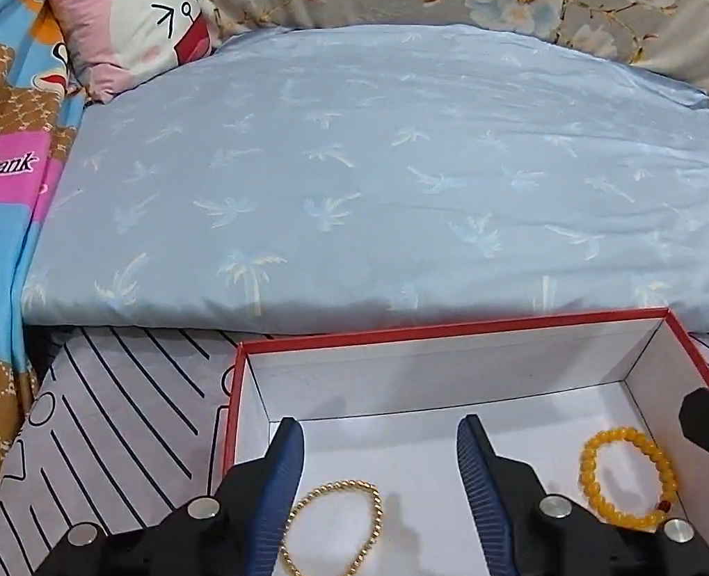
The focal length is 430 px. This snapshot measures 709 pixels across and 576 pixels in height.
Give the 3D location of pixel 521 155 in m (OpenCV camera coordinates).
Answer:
(0.165, -0.135, 0.392)

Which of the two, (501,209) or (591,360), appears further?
(501,209)

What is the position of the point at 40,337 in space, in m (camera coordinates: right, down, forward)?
(-0.238, 0.032, 0.258)

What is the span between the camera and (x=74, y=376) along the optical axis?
0.777 ft

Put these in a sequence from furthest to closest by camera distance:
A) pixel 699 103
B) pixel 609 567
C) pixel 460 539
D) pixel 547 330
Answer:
1. pixel 699 103
2. pixel 547 330
3. pixel 460 539
4. pixel 609 567

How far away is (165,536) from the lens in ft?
0.21

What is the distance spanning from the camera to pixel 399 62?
650 mm

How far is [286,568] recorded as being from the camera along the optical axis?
160 mm

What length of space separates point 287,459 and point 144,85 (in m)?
0.73

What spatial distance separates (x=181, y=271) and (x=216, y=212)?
0.07 metres

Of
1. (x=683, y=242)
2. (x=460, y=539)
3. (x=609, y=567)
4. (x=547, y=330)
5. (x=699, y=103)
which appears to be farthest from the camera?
(x=699, y=103)

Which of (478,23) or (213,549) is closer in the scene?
(213,549)

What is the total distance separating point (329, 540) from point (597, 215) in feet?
1.04

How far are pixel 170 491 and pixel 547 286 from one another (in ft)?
0.81

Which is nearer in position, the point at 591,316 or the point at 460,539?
the point at 460,539

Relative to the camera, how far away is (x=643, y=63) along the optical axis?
30.36 inches

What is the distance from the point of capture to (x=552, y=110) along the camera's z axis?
1.725ft

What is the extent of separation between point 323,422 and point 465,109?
1.395 feet

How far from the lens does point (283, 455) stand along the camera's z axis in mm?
101

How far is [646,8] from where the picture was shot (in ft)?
2.18

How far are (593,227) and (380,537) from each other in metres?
0.27

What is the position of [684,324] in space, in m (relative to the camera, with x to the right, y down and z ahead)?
(0.240, 0.023, 0.243)

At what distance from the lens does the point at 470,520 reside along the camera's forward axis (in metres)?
0.18
